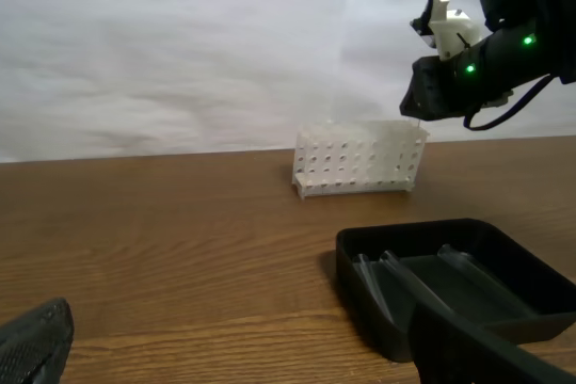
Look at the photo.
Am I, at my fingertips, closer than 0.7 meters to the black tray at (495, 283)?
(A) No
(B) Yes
B
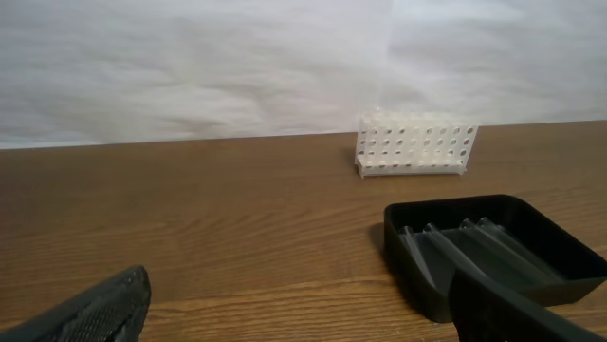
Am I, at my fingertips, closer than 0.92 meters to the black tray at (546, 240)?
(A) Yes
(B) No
A
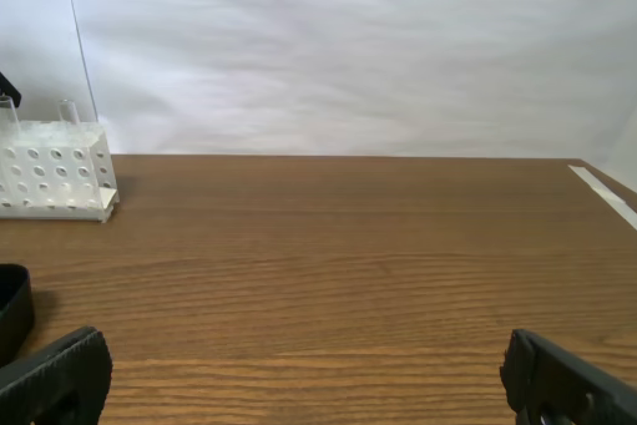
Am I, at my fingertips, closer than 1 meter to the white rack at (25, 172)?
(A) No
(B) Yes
B
